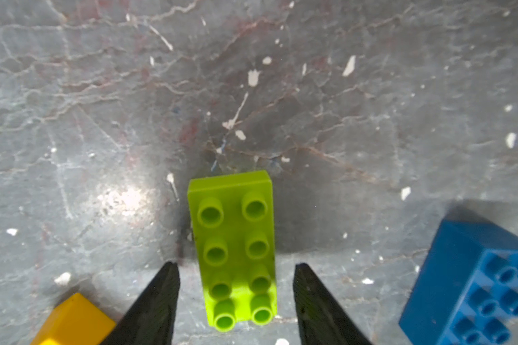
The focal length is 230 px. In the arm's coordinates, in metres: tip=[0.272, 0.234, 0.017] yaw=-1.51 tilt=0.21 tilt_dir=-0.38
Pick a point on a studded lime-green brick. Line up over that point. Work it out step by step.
Studded lime-green brick: at (233, 221)
Spot straight below the gripper: (241, 273)
Error right in the image ≈ -0.003 m
Error up in the image ≈ 0.026 m
Image right, in the arm's axes = (cos(yaw), sin(yaw)) = (cos(-1.51), sin(-1.51)) = (0.061, -0.998)
Image up, in the arm's axes = (-sin(yaw), cos(yaw)) = (0.998, 0.061)
Move = error right × image right + error up × image up = -0.003 × (0.061, -0.998) + 0.026 × (0.998, 0.061) = (0.026, 0.005) m
Goal = tip + move = (0.272, 0.234) + (0.026, 0.005) = (0.298, 0.239) m
Length of the move = √(0.026² + 0.005²) = 0.026 m
Lined up already (within 0.02 m)? 0.026 ≥ 0.02, so no
